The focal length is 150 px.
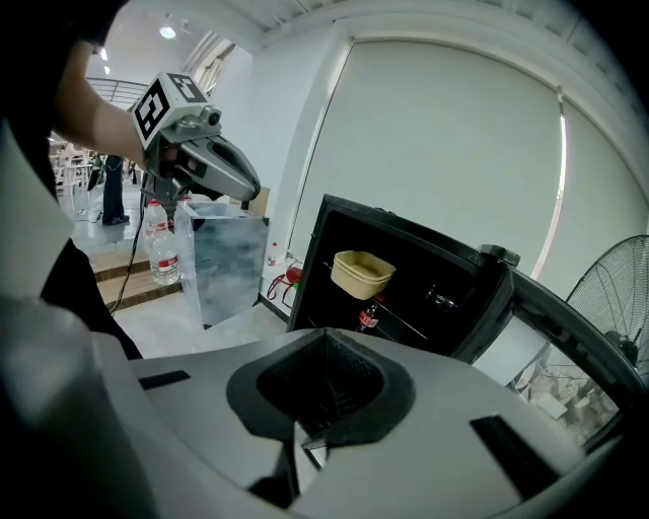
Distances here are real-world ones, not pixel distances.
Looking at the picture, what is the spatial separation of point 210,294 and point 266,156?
42.75 inches

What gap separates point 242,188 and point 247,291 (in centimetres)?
120.0

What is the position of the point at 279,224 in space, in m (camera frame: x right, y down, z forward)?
(-0.364, -0.249, 1.169)

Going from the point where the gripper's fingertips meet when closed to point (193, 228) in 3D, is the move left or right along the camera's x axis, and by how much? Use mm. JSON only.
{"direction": "left", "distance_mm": 677}

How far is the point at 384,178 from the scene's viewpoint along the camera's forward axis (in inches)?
34.35

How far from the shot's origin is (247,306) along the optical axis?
122.4cm

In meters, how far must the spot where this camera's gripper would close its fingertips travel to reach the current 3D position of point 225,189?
0.176

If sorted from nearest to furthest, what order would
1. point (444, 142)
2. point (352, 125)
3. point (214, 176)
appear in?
point (214, 176), point (444, 142), point (352, 125)

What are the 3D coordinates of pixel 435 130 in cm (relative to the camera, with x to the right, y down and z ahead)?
(66.8, -76.5, 65.3)

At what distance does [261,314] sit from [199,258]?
2.366 feet

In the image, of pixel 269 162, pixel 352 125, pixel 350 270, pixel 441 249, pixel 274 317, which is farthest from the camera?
pixel 274 317

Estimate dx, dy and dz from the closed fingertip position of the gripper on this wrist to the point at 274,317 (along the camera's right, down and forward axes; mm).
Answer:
(-436, 482, 1133)

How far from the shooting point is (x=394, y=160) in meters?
0.817

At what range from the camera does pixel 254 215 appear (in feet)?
3.358

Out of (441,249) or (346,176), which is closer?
(441,249)

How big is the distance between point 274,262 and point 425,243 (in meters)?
1.179

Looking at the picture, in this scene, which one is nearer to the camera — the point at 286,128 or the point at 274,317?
the point at 286,128

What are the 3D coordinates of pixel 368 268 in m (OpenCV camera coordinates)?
(0.123, 0.035, 0.429)

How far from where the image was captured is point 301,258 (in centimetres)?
133.0

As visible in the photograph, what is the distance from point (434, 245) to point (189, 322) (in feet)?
4.837

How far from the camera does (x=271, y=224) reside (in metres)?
1.102

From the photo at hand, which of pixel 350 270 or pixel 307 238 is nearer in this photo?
pixel 350 270

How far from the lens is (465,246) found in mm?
176

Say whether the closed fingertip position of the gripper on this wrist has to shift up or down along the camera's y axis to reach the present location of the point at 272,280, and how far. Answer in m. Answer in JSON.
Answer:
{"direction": "down", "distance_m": 0.143}

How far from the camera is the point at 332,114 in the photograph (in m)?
0.954

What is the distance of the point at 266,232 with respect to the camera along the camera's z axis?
109.9 cm

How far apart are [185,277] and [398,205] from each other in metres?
1.604
